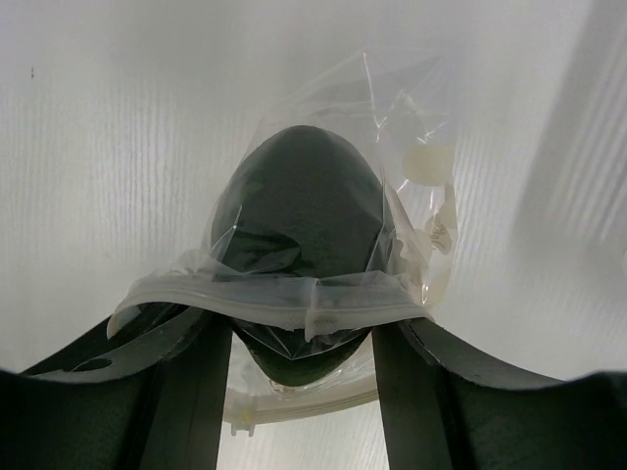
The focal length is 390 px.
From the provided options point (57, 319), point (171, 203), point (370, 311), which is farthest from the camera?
point (57, 319)

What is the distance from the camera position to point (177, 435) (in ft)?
0.258

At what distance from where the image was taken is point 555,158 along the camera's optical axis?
0.736 ft

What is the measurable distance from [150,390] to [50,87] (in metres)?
0.237

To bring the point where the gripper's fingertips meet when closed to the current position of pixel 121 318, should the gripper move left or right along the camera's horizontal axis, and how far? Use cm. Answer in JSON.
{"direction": "left", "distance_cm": 5.4}

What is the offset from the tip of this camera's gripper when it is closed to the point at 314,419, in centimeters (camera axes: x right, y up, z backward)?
(0.5, -11.5, -13.6)

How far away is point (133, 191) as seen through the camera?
9.51 inches

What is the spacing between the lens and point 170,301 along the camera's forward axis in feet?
0.374

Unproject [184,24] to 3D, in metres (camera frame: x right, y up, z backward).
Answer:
(-0.072, 0.120, -0.214)

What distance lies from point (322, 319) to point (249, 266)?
0.091 ft

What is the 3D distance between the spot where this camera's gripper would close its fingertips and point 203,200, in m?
0.121

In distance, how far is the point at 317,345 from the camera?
118 millimetres

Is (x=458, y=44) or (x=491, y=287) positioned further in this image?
(x=491, y=287)

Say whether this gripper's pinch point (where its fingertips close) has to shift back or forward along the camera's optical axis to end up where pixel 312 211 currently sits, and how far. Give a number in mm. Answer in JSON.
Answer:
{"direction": "back", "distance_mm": 34}

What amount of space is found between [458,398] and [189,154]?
0.212 m

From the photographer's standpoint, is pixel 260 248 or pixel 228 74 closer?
pixel 260 248

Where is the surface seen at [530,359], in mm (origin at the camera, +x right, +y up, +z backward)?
(150, -84, -262)

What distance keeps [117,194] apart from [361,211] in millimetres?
190

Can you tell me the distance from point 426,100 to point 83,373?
0.212 meters

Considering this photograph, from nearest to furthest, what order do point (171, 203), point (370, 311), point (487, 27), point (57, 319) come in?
point (370, 311), point (487, 27), point (171, 203), point (57, 319)

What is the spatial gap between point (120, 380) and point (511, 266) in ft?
0.796

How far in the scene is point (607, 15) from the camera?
0.203 metres

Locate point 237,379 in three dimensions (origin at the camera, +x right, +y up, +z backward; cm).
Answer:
(-5.3, -9.9, -26.8)

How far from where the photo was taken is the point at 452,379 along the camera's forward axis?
0.065 metres

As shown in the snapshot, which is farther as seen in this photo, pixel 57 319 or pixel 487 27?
pixel 57 319

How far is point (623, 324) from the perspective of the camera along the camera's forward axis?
0.826 ft

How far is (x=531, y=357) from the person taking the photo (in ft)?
0.858
